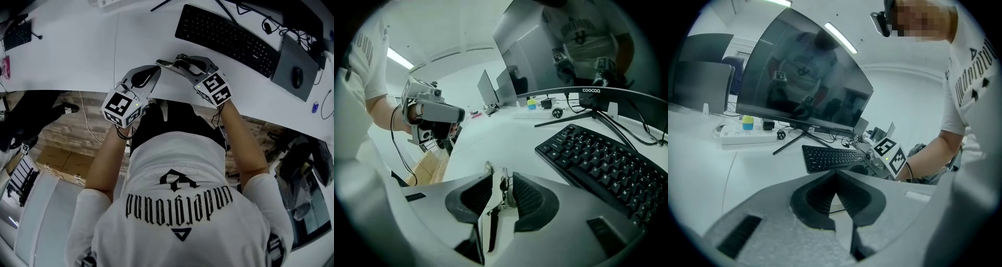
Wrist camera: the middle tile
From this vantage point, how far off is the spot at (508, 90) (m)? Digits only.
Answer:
0.760
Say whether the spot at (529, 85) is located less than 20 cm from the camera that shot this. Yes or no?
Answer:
No.
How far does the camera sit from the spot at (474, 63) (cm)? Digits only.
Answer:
253.3
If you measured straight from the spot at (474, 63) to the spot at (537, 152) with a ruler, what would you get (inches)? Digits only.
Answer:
157.4
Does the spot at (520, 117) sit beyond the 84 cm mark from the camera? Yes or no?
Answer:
No.
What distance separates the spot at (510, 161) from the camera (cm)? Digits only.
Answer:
17.9
